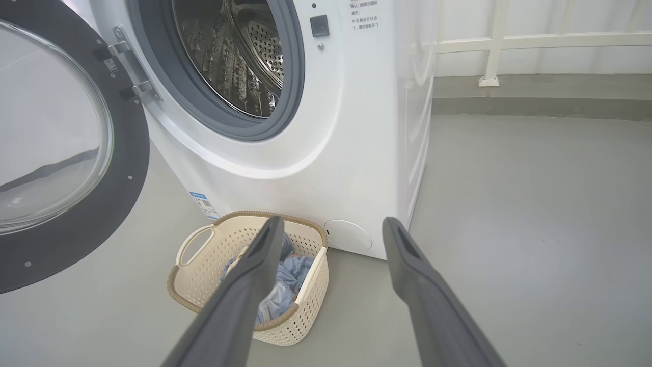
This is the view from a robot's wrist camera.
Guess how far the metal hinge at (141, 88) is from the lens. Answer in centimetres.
48.9
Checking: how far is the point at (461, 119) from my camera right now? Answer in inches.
39.2
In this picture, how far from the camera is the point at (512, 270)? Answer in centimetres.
50.0
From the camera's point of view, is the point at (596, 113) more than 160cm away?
No
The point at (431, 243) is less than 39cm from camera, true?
No
